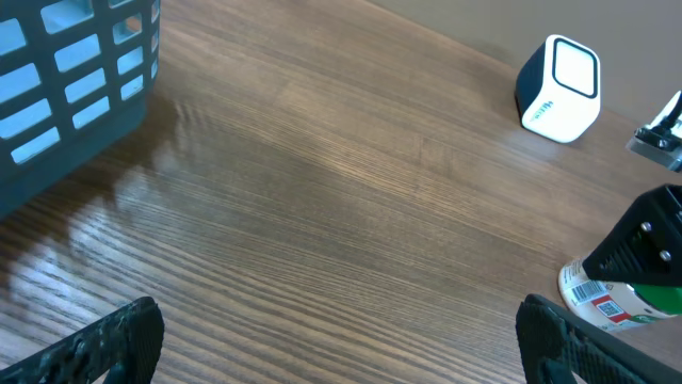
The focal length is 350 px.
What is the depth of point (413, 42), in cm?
52.1
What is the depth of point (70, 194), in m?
0.232
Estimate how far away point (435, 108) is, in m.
0.435
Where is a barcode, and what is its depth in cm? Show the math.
Location: (590, 289)
Edge pixels: (575, 296), (603, 286)
Apparent span = sqrt((603 - 575)^2 + (296 - 286)^2) = 30 px
Physical span ≈ 2.4 cm
Distance = focal length * physical span / apparent span = 350 * 2.4 / 30 = 28.0 cm
